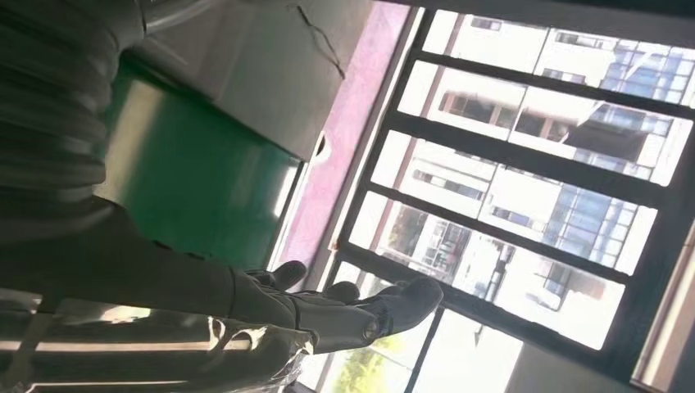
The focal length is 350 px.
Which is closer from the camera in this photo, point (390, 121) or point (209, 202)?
point (209, 202)

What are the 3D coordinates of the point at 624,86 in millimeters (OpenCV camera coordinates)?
(1943, -805, 2442)

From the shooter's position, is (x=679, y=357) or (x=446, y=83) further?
(x=446, y=83)

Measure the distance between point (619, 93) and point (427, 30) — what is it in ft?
4.88

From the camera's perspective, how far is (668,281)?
6.672ft

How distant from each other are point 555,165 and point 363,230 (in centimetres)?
144.2

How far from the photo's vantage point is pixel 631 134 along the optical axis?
7.716 feet

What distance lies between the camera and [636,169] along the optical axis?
7.477ft

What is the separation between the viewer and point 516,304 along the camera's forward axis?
7.633ft

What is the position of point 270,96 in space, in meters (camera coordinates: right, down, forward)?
(-0.114, -0.157, 0.525)

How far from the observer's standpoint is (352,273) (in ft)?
9.02

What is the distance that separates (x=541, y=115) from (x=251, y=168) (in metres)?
2.64

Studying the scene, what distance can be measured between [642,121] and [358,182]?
6.535 ft

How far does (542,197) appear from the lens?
7.975 ft

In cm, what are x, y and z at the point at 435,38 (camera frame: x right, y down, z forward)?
(75.7, -138.0, 298.1)

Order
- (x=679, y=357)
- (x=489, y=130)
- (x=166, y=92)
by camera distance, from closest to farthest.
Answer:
(x=166, y=92), (x=679, y=357), (x=489, y=130)

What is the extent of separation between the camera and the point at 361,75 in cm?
239.7

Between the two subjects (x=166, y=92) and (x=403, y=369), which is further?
(x=403, y=369)

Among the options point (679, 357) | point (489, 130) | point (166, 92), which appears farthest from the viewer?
point (489, 130)

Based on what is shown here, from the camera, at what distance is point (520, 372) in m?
2.19

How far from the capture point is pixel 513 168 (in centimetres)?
253.3

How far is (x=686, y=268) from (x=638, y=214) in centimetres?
37.3

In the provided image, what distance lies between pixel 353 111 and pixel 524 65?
1.43 m
